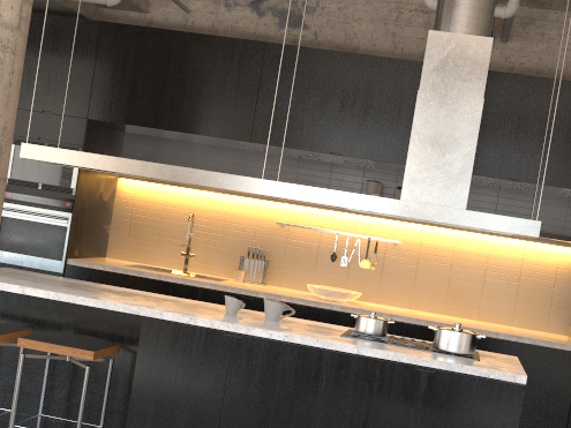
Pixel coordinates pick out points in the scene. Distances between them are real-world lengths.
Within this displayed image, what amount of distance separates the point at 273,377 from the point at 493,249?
4.06 metres

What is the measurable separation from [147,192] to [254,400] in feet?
14.5

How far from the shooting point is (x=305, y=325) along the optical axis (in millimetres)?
6293

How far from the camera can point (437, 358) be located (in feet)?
18.6

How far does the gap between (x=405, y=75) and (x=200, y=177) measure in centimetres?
292

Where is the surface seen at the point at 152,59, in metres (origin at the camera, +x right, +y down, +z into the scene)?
(-1.13, -1.31, 8.77)

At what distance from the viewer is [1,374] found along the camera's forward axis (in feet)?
20.8

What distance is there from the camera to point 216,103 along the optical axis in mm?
8658

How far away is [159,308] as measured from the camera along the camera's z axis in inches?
234

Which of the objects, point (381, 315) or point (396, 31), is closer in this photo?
point (381, 315)

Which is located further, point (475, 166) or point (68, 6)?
point (68, 6)

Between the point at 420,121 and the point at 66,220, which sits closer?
the point at 420,121

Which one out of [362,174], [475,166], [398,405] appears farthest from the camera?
[362,174]

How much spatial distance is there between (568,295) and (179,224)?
3.63m

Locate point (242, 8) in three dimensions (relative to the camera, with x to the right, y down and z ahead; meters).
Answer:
(-0.40, -1.92, 9.70)

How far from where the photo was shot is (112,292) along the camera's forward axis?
6.48m

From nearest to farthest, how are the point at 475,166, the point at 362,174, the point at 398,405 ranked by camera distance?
1. the point at 398,405
2. the point at 475,166
3. the point at 362,174

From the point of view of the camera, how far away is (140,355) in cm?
585

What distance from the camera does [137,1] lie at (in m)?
9.50

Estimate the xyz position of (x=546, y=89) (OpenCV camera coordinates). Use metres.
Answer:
(2.07, -0.99, 8.21)

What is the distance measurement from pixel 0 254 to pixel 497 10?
470 centimetres

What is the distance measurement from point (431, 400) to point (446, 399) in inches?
3.2

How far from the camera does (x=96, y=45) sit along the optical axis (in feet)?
29.0
